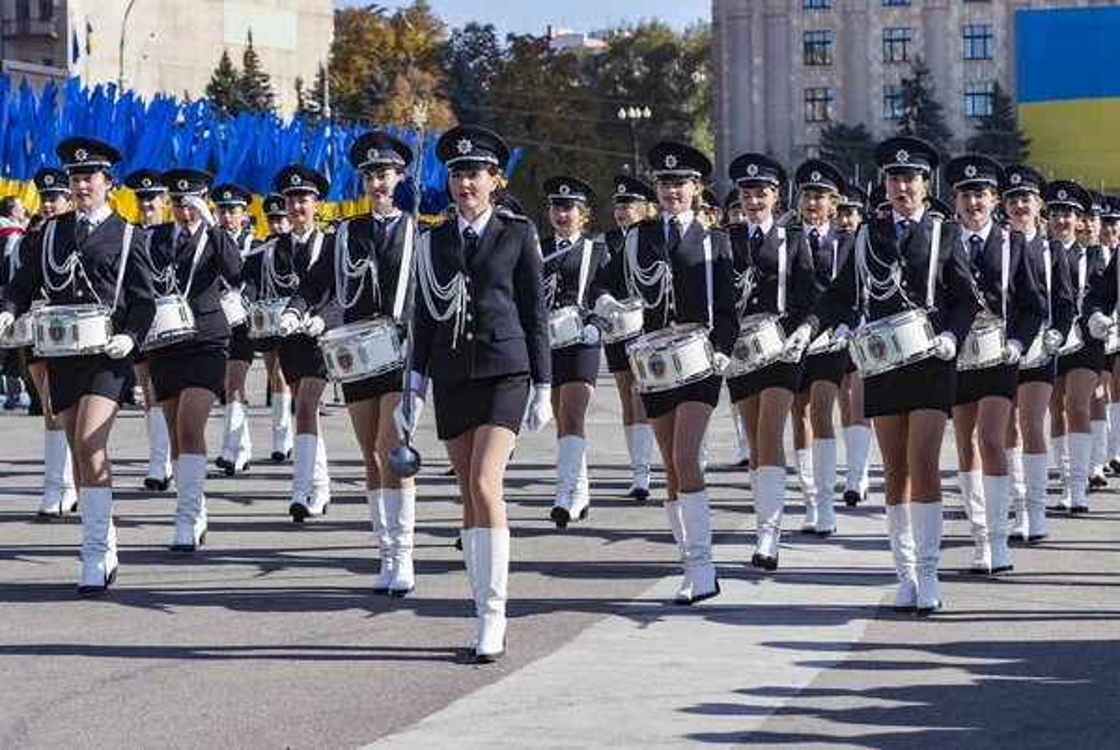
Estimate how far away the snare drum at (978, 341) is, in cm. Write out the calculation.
Opposite edges: (981, 318), (981, 369)
True span ≈ 29.0 cm
Apparent span = 369 - 318 = 51 px
Focal length ≈ 2040 px
Distance = focal length × true span / apparent span = 2040 × 29.0 / 51 = 1160.0 cm
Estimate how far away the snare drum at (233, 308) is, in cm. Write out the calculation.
Opposite edges: (228, 290), (240, 325)
True span ≈ 31.6 cm
Apparent span = √((240 - 228)² + (325 - 290)²) = 37 px
Distance = focal length × true span / apparent span = 2040 × 31.6 / 37 = 1742.3 cm
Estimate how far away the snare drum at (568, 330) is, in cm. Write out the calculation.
Opposite edges: (566, 306), (566, 347)
True span ≈ 29.9 cm
Apparent span = 347 - 306 = 41 px
Distance = focal length × true span / apparent span = 2040 × 29.9 / 41 = 1487.7 cm
